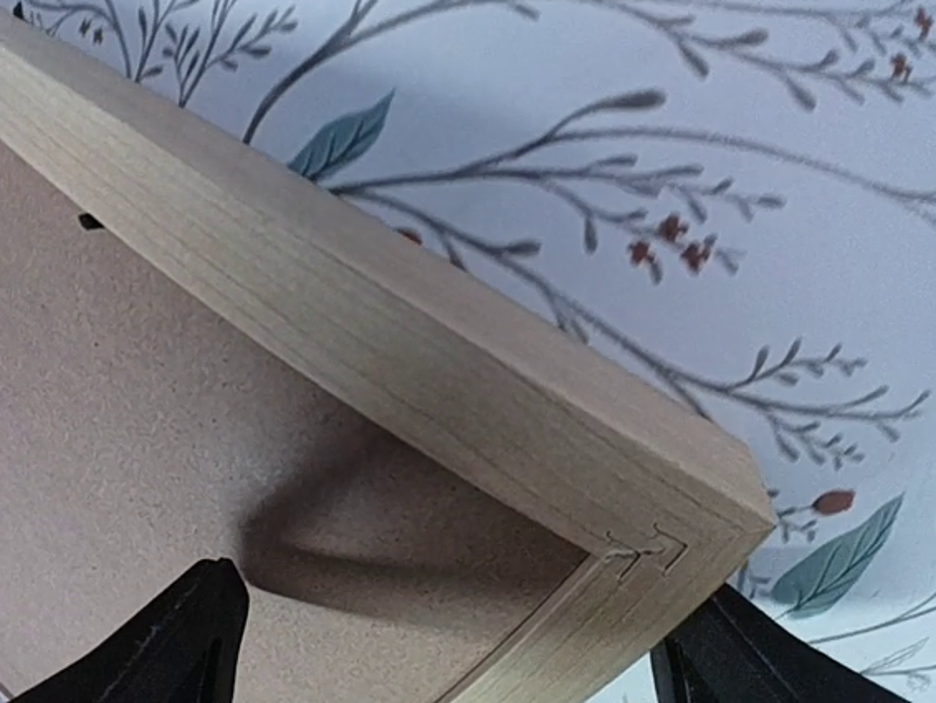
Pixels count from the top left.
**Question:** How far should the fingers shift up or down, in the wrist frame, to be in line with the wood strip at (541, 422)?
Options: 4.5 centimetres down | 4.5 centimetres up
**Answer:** 4.5 centimetres up

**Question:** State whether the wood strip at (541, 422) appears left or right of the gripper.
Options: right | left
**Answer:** right

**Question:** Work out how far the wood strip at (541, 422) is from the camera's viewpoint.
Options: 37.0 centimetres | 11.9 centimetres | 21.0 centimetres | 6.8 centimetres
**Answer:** 6.8 centimetres

